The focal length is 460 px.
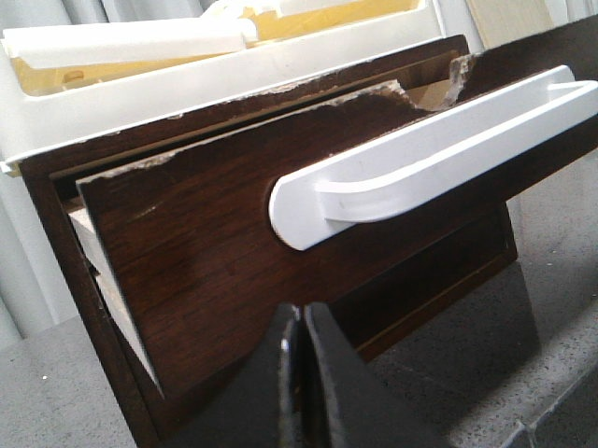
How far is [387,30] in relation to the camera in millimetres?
349

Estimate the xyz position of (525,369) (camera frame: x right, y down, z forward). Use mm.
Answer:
(139, 100, 285)

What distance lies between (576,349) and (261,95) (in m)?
0.252

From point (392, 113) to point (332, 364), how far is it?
0.137 metres

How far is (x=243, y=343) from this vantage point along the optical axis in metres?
0.164

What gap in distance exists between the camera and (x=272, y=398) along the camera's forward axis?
72 millimetres

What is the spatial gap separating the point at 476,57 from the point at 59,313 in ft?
2.374

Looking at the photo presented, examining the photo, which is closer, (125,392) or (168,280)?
(168,280)

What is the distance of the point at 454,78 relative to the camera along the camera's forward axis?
0.221m

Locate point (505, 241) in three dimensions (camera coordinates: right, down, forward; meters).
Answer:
(0.184, 0.032, 0.412)

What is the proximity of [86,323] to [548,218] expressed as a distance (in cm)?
45.2

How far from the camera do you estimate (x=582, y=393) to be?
255mm

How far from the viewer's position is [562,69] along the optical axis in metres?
0.248

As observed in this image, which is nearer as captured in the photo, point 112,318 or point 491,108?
point 491,108

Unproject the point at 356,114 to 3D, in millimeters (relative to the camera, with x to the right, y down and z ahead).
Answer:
(23, -37, 186)

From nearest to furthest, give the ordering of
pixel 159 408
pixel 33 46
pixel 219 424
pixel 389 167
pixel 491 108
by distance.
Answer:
pixel 219 424 → pixel 389 167 → pixel 491 108 → pixel 33 46 → pixel 159 408

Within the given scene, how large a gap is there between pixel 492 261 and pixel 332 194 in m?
0.288

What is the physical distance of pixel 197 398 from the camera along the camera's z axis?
0.278m

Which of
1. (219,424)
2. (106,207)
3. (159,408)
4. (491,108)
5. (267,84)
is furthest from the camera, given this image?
(267,84)

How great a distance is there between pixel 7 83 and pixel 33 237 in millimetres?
541

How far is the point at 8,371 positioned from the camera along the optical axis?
0.584 m

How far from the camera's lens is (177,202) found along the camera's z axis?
150 mm
